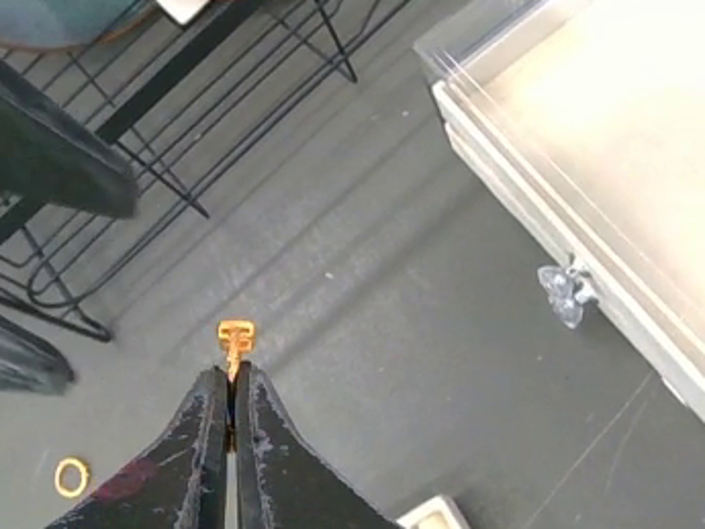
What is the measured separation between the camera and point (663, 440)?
0.385 m

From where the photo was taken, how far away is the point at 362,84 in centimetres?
49.6

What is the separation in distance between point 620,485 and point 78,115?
40.9 cm

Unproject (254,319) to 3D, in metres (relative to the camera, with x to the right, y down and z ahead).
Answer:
(-0.058, 0.032, 0.464)

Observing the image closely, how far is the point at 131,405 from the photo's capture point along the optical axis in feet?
1.538

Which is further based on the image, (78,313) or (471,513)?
(78,313)

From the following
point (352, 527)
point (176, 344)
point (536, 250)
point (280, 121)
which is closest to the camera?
point (352, 527)

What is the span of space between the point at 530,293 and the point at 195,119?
24.3 cm

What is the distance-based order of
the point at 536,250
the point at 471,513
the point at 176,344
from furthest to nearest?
1. the point at 176,344
2. the point at 536,250
3. the point at 471,513

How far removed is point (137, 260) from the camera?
1.644ft

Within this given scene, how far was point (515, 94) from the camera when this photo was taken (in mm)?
415

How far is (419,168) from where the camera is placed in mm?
466

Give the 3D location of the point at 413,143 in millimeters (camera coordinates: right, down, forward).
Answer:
(34, -70, 472)

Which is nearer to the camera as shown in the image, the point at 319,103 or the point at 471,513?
the point at 471,513

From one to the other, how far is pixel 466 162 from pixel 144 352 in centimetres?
22.0

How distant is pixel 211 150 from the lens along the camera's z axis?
51.1 cm

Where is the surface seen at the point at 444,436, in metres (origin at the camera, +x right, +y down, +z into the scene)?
(0.046, 0.087, 0.412)

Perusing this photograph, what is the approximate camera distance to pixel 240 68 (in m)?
0.525

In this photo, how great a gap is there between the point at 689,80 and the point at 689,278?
0.097 meters

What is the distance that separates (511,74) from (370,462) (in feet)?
0.693

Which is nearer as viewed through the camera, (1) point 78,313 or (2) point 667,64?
(2) point 667,64

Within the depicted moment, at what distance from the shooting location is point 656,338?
34.2cm

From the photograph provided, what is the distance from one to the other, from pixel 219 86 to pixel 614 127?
0.253 metres
